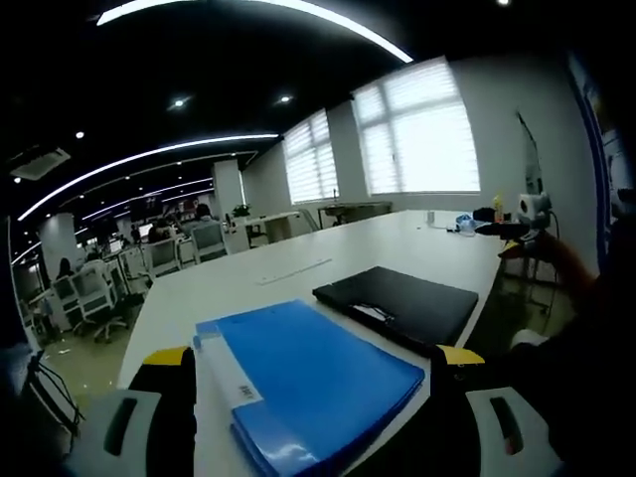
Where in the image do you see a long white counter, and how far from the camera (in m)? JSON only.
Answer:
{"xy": [298, 272], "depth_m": 0.727}

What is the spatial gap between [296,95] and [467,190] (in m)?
3.11

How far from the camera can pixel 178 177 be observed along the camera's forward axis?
534.5cm

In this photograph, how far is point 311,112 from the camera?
11.584 feet

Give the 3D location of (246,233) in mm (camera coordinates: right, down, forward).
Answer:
(-1271, -346, 3720)

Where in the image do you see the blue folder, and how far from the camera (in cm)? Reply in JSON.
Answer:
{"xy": [313, 373], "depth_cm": 24.4}

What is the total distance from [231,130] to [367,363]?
15.996 feet

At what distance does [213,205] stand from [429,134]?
20.768 feet

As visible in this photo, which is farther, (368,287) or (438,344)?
(368,287)

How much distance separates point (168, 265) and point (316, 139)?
11.234 feet

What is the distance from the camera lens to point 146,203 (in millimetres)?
2426

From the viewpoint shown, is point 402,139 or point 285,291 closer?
point 285,291

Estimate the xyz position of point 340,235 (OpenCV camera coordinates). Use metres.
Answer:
(0.143, -0.100, 1.237)

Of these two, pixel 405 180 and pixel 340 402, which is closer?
pixel 340 402

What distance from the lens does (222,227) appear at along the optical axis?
2633 millimetres

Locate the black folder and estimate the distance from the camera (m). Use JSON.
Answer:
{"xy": [397, 306], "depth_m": 0.388}

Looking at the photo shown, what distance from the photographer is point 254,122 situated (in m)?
3.73

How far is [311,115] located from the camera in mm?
3611

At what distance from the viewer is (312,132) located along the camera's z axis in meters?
3.77

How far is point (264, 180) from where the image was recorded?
20.328 ft
